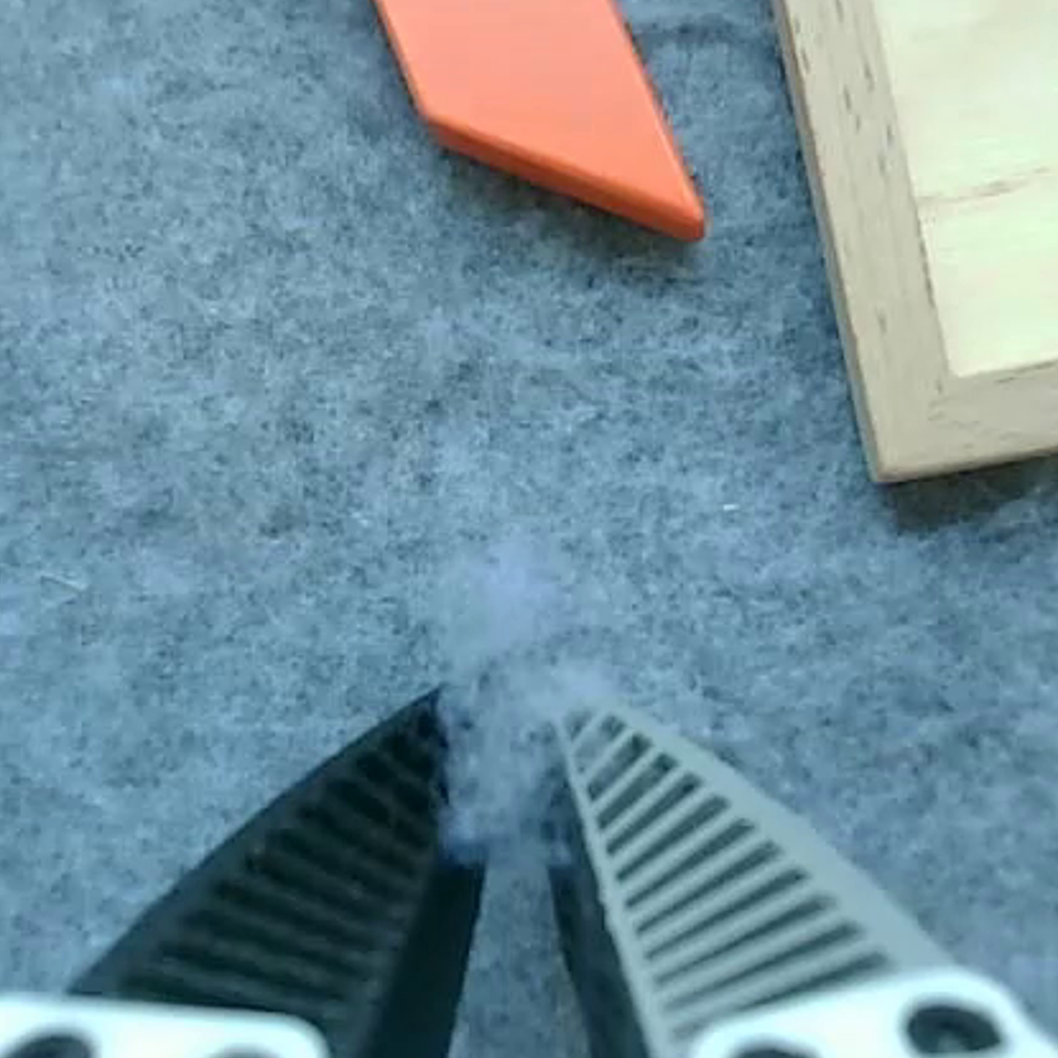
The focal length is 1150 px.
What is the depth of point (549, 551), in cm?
13.3
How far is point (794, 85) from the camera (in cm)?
12.7
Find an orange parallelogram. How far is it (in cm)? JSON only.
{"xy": [518, 44], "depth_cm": 12.8}
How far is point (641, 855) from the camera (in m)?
0.096
